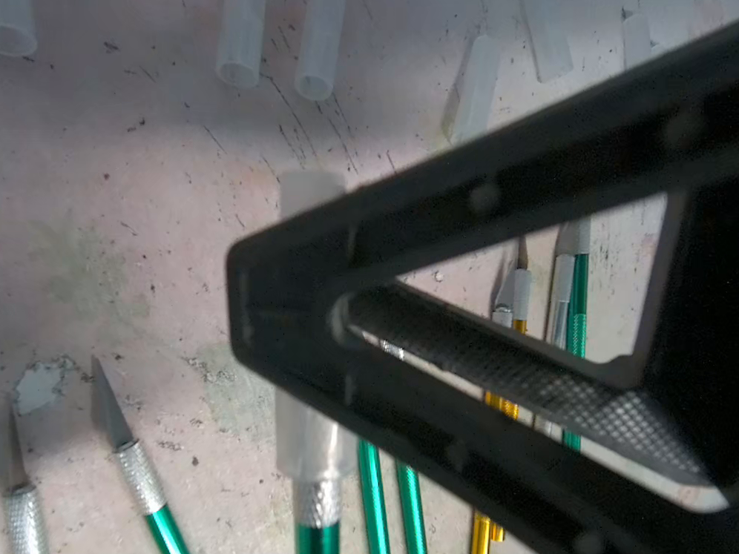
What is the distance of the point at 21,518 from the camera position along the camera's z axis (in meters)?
0.11

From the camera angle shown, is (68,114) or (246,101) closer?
(68,114)

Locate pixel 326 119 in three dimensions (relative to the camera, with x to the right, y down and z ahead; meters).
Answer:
(-0.016, -0.047, 0.173)

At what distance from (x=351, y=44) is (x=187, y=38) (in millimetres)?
56

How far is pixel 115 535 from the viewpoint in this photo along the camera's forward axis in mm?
127

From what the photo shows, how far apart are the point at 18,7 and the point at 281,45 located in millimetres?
70

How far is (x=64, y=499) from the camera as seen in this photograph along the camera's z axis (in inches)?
4.75

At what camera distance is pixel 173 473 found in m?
0.14

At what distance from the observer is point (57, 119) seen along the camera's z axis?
0.13 meters

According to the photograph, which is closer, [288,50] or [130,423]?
[130,423]

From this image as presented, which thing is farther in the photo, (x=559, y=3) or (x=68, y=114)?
(x=559, y=3)

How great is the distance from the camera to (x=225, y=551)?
0.15 meters

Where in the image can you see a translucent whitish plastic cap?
(309, 443)

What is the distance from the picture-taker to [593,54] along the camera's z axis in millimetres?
262

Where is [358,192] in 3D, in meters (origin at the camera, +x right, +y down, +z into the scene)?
(-0.002, -0.009, 0.063)

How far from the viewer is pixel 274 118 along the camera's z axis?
16.2 centimetres

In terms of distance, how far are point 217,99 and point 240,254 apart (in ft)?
0.30

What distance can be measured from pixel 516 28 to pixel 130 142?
16.6 cm
